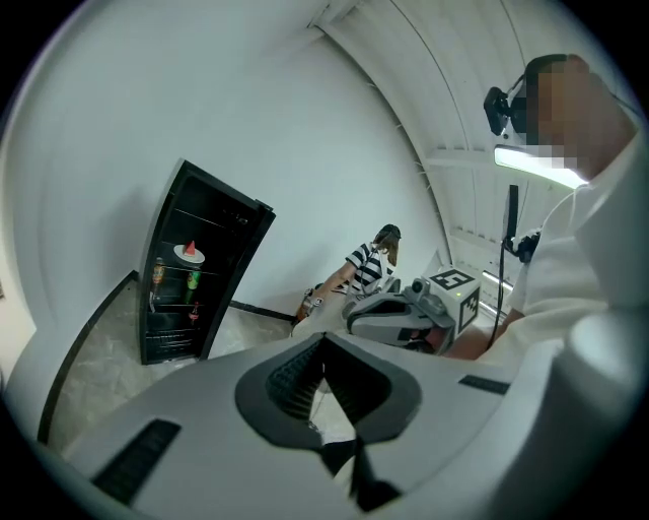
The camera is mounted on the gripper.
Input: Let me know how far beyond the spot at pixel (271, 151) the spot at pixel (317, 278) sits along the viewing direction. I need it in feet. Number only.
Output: 2.5
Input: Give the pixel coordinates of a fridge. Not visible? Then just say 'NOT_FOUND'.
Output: NOT_FOUND
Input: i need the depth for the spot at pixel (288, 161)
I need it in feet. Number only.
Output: 3.6
